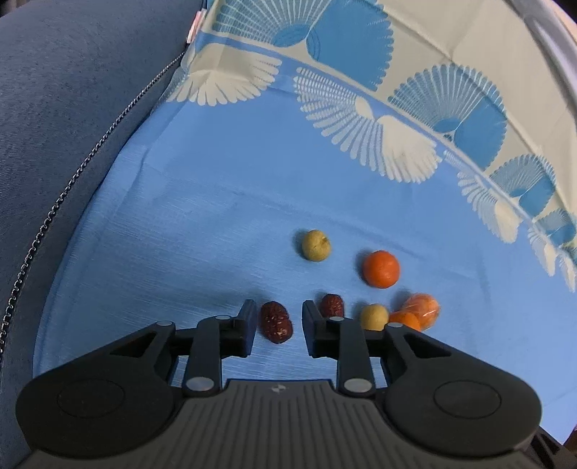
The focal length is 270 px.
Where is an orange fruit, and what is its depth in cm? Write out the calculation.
Position in the image: (381, 269)
Opposite edges: (381, 250), (381, 288)
Span in pixels = 288 - 250 = 38 px
Actual span ≈ 3.6 cm
Distance = focal length · actual span / span in pixels = 270 · 3.6 / 38 = 25.6 cm
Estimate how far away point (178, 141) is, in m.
0.251
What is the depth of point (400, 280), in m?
0.266
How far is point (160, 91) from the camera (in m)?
0.271
